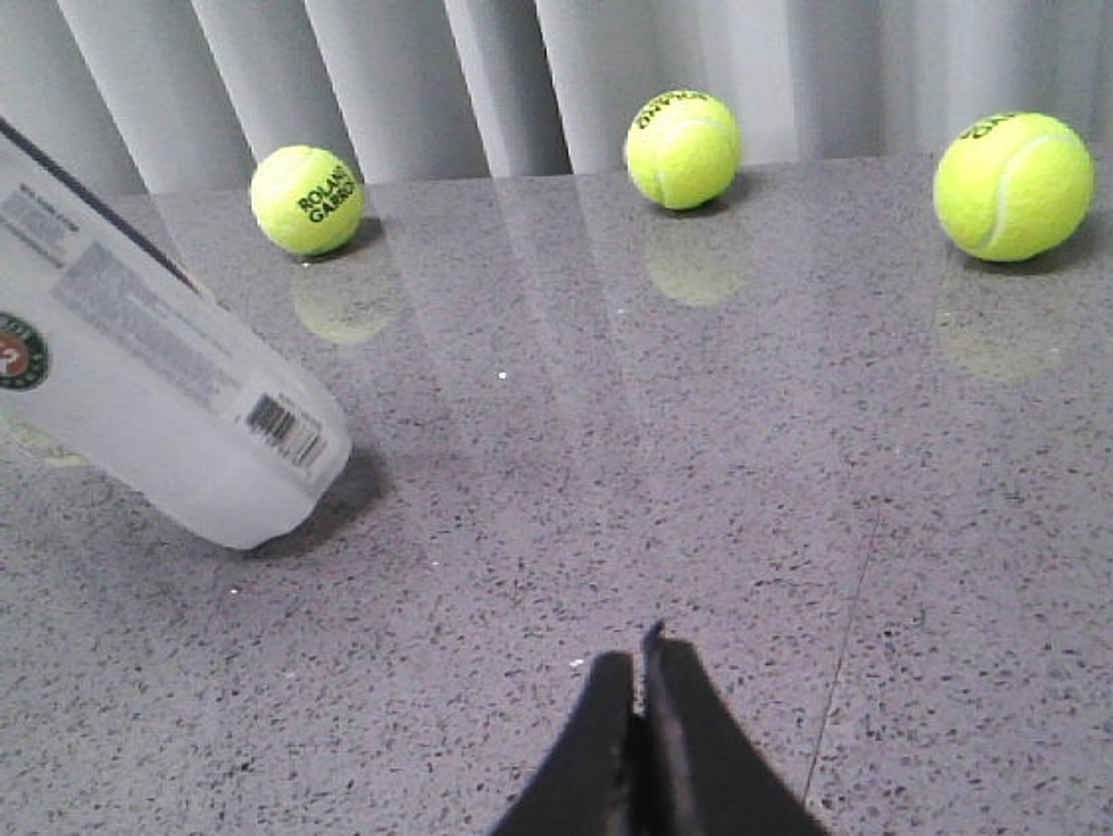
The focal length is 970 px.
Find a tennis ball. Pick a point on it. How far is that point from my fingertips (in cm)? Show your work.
Where the fingertips would meet: pixel (652, 720), depth: about 11.7 cm
Tennis ball: pixel (1014, 183), depth: about 42.3 cm
Forward = object depth - fingertip depth = 42.3 - 11.7 = 30.6 cm
Right of the fingertips: about 16.4 cm
Down from the fingertips: about -14.8 cm
Straight-line distance = sqrt(forward^2 + right^2 + down^2) = sqrt(30.6^2 + 16.4^2 + (-14.8)^2) = 37.7 cm
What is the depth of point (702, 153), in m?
0.554
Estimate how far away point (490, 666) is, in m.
0.311
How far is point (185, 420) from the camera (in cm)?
34.0
